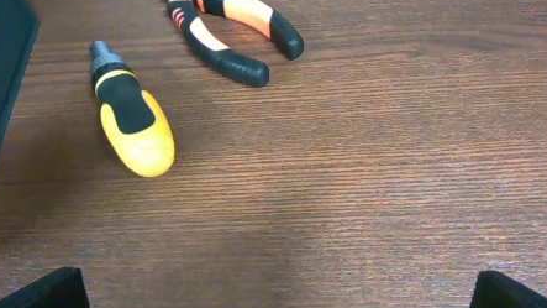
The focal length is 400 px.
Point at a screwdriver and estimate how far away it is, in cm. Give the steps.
Location: (135, 121)
Edges: (101, 120), (151, 96)
Apparent span = √((151 - 101)² + (120 - 96)²) = 55 px
True span ≈ 2.8 cm
Distance = focal length × true span / apparent span = 400 × 2.8 / 55 = 20.4 cm
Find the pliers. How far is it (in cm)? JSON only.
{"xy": [225, 3], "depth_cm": 26.0}
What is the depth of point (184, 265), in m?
0.189
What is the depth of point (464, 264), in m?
0.180
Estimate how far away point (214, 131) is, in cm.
22.6
